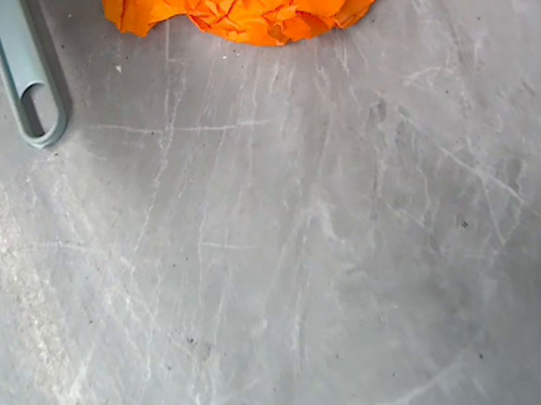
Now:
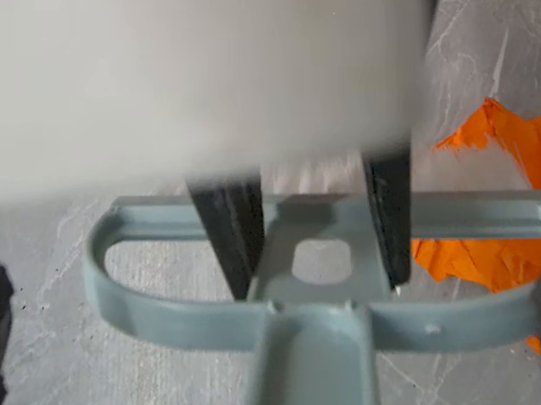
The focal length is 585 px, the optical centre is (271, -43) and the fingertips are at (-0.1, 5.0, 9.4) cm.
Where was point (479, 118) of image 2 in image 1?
out of view
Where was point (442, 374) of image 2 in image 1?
[173, 110]
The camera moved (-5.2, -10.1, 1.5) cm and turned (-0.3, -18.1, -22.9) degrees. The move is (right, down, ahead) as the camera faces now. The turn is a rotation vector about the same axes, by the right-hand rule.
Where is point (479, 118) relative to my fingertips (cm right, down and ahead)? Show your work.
Same point in image 1: out of view, so can't triangulate
Depth ≈ 25.7 cm
Right of the camera ≈ 9.2 cm
Down from the camera ≈ 6.7 cm
From the fingertips = (right, down, depth) - fingertips = (9.2, 6.7, 25.7) - (-0.1, 5.0, 9.4) = (9.3, 1.7, 16.3) cm
Between the fingers? no
